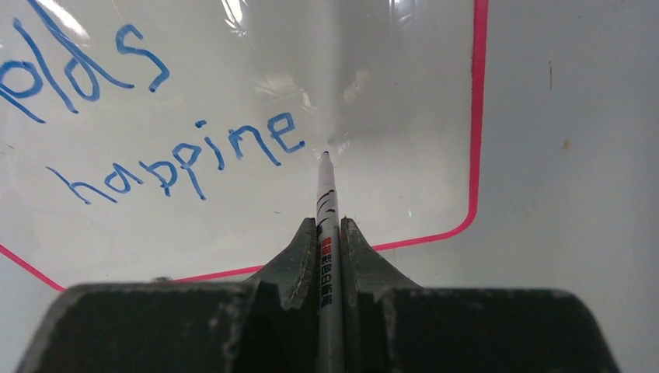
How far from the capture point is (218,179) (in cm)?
21.3

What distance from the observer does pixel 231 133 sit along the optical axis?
19.1 cm

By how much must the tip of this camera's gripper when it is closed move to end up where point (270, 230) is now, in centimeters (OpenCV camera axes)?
(-4.4, 1.4, 9.6)

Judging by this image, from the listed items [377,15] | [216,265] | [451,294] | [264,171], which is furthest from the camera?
[216,265]

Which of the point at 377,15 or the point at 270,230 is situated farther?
the point at 270,230

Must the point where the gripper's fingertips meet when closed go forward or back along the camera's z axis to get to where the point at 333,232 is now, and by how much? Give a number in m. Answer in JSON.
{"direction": "back", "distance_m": 0.030}

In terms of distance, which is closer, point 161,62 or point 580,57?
point 161,62

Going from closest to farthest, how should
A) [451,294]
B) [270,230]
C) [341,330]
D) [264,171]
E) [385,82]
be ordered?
[451,294]
[341,330]
[385,82]
[264,171]
[270,230]

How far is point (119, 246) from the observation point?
0.833ft

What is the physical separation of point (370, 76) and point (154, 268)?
229 millimetres

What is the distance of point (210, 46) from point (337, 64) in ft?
0.20

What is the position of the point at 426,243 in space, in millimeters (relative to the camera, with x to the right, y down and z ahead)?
(78, 46, 276)

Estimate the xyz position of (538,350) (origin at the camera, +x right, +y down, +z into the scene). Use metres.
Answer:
(0.019, 0.015, 0.030)

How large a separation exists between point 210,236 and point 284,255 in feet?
0.55

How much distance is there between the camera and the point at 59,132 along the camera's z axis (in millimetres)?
188

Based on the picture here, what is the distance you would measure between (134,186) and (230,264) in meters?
0.10

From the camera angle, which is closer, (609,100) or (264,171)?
(264,171)

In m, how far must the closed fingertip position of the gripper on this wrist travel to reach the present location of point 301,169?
0.07

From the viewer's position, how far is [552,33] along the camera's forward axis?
0.860ft

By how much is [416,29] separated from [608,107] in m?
0.21

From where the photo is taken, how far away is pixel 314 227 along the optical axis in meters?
0.13

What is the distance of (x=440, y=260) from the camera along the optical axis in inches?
10.81

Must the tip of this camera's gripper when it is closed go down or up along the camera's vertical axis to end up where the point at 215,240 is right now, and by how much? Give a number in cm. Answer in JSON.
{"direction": "down", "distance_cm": 2.2}

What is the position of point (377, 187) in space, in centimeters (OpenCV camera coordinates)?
(3.0, 0.0, 22.0)

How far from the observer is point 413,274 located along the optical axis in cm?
27.7

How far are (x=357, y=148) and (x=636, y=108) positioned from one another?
23.6 centimetres

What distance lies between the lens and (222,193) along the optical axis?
22.1cm
